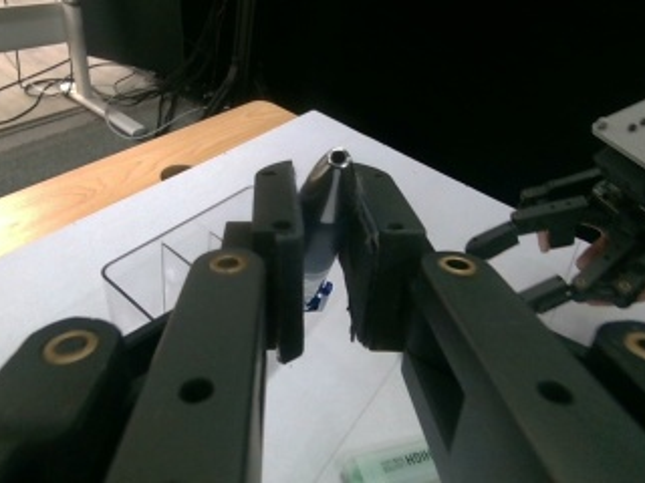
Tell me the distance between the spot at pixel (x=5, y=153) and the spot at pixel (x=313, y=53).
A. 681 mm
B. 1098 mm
B.
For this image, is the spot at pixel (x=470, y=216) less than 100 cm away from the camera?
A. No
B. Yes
B.
